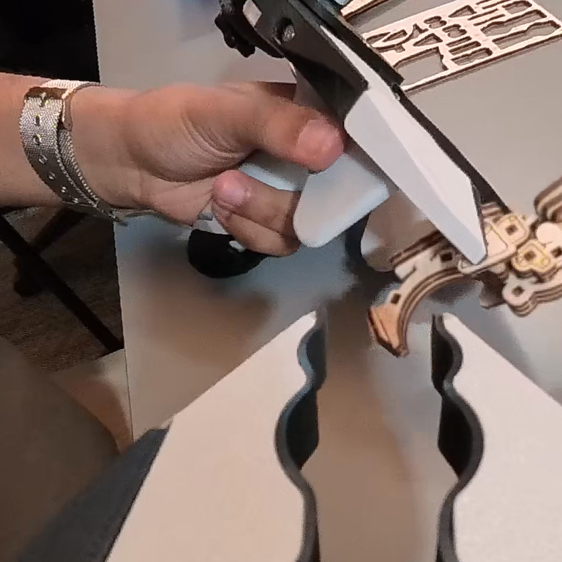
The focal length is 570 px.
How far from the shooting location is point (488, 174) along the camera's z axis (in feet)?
0.948

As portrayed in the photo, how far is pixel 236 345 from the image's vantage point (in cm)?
26.4

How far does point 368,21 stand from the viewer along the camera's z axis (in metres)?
0.449

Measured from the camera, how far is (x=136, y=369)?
0.899 ft

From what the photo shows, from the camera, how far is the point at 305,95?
231 mm

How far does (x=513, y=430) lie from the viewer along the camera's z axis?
8.6 cm
